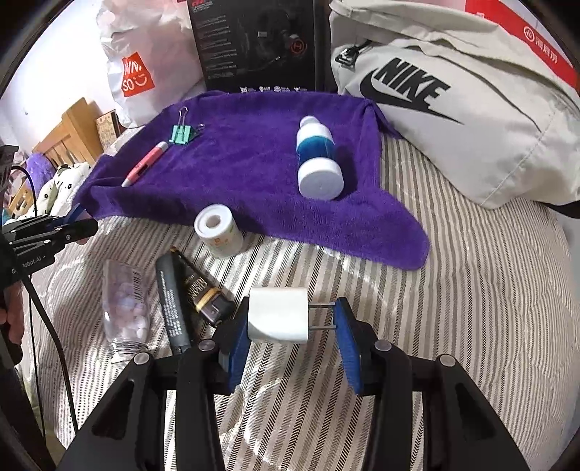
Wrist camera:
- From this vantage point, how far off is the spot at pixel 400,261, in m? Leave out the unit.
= 0.146
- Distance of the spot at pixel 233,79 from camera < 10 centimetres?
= No.
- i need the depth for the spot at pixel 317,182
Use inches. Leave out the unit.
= 6.5
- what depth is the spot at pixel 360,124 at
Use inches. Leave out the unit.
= 8.8
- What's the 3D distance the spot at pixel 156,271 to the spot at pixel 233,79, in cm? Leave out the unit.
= 35.2
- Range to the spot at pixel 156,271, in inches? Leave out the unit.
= 5.6
